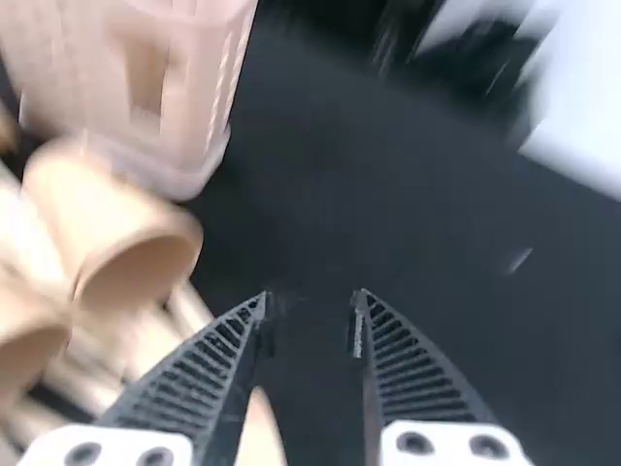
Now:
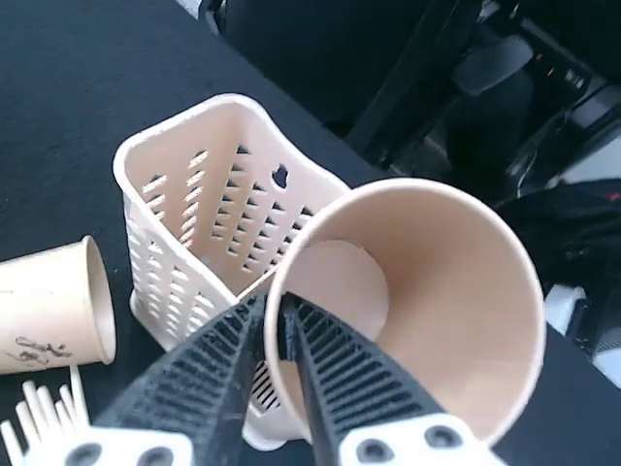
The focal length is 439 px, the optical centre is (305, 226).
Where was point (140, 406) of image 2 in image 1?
on the gripper
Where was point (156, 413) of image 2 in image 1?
on the gripper
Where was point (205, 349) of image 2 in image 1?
on the gripper
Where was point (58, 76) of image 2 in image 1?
out of view
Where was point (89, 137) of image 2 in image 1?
out of view
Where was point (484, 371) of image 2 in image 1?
out of view
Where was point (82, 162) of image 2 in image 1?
out of view
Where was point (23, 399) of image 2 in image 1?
out of view
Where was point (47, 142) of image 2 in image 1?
out of view
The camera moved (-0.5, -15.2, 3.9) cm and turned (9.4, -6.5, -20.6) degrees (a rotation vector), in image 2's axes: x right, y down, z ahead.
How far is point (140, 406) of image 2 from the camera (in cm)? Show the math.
Same point in image 1: it moves with the camera, so can't triangulate
Depth ≈ 8.4 cm
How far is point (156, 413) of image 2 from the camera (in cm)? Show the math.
Same point in image 1: it moves with the camera, so can't triangulate
Depth ≈ 8.3 cm
